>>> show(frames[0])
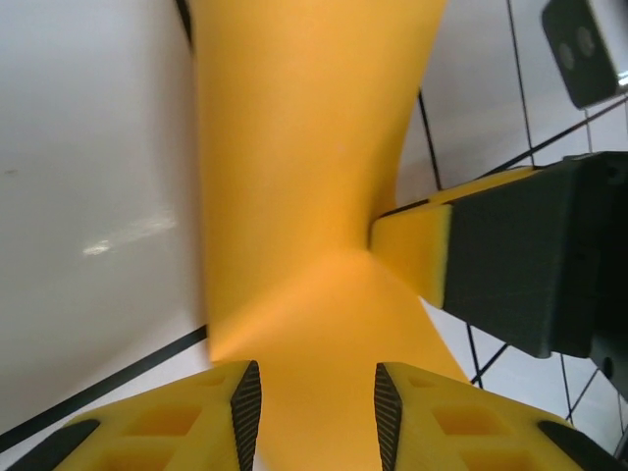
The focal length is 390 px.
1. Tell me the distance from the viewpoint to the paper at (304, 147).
approx. 5.0 inches
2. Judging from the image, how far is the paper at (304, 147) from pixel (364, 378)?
approx. 3.7 inches
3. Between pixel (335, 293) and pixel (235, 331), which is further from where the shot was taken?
pixel (335, 293)
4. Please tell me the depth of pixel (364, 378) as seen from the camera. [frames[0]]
approx. 6.2 inches
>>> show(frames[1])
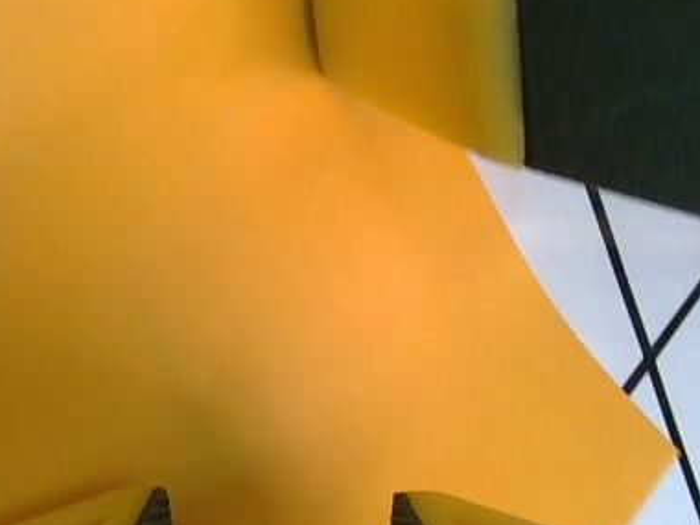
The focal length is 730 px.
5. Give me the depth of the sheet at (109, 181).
approx. 3.5 inches
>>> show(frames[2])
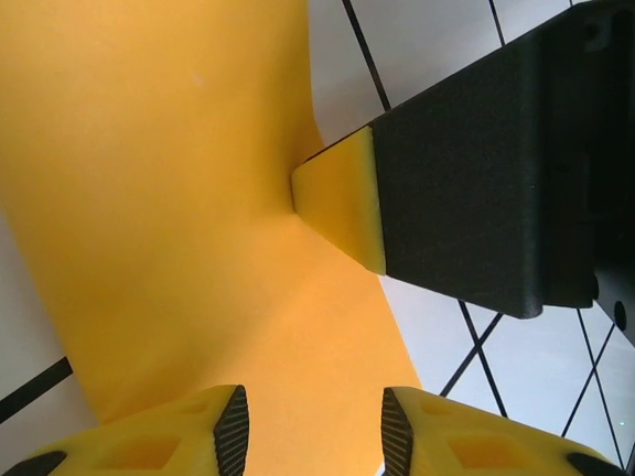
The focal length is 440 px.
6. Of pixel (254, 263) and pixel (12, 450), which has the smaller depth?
pixel (12, 450)
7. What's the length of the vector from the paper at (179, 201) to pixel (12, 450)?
approx. 2.5 inches
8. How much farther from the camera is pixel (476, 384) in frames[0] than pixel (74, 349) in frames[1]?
4.9 inches
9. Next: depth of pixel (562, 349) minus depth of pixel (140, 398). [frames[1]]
approx. 2.4 inches
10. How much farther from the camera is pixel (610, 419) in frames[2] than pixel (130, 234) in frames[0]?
7.6 inches
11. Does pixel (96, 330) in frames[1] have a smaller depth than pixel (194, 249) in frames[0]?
yes
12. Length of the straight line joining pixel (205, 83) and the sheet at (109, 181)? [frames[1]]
approx. 0.8 inches
